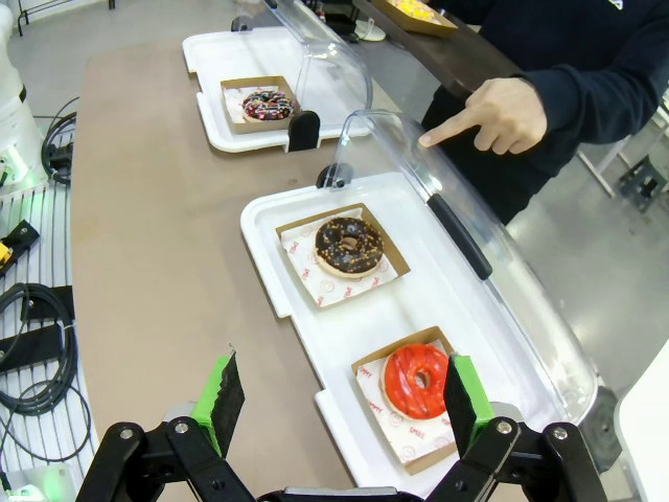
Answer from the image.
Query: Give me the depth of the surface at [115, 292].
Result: 432 mm.
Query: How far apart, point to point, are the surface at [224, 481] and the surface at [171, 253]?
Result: roughly 456 mm
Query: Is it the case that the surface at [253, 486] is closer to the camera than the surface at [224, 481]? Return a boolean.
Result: False
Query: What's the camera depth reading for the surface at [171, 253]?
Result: Maybe 480 mm.
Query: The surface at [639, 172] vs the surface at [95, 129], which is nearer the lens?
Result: That would be the surface at [95, 129].
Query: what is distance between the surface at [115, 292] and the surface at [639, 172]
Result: It comes to 3627 mm.
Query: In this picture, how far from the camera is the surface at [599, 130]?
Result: Roughly 388 mm.
